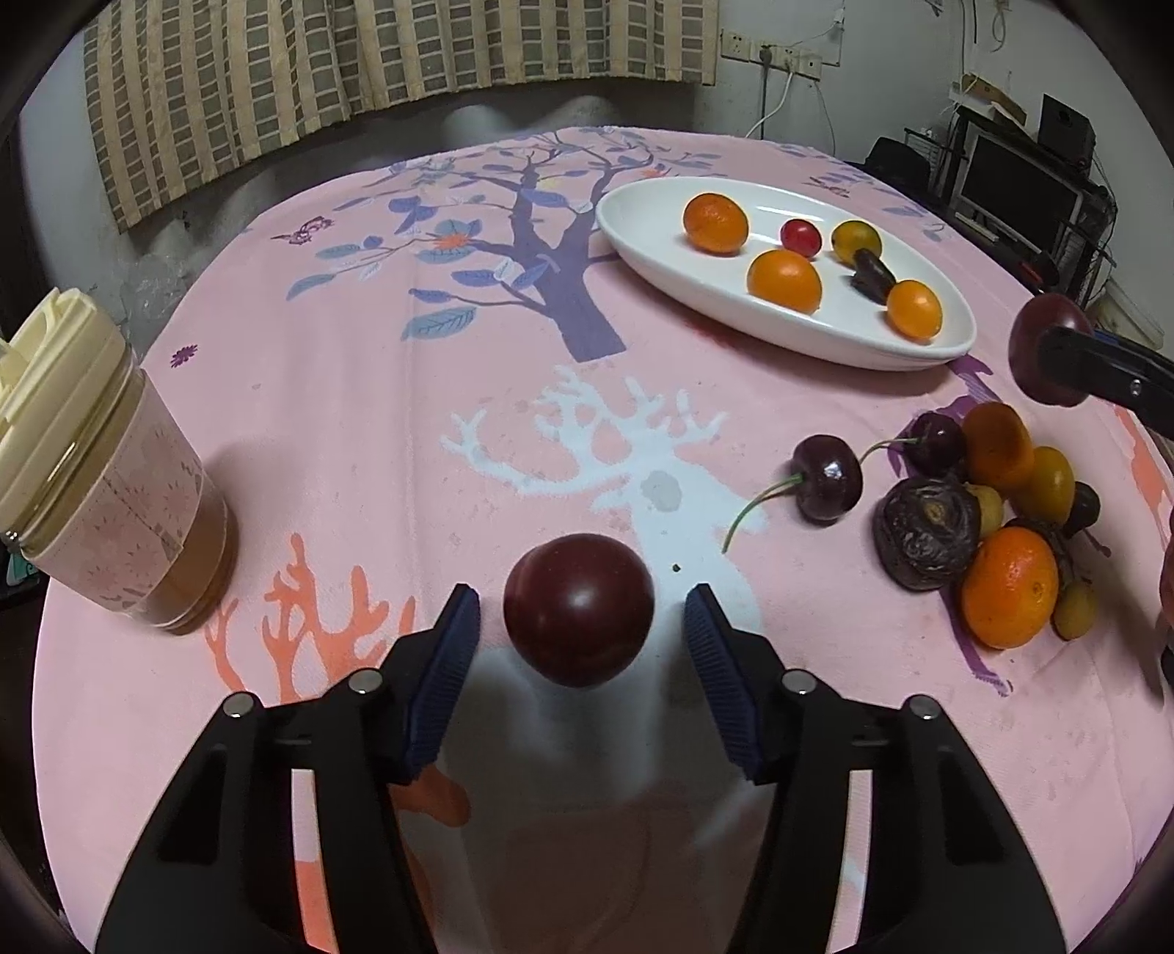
(1) Starting at the dark fruit seen at (580,591) in the picture, which direction, left or right, leads horizontally to the red cherry tomato seen at (800,236)?
Solution: Right
(2) If a torch held at the camera lights two identical objects, which ends up lit more strongly, the red cherry tomato seen at (800,236) or the dark fruit seen at (580,591)?
Solution: The dark fruit
(3) Suppose the wrist-camera picture is spun 180 degrees. Of the red cherry tomato seen at (800,236) or the dark fruit seen at (580,591), which ends up closer to the image's top?
Solution: The dark fruit
(4) If a scanner swept across the photo starting from its left edge, which would it reach first, the dark fruit seen at (580,591) or the red cherry tomato seen at (800,236)?
Solution: The dark fruit
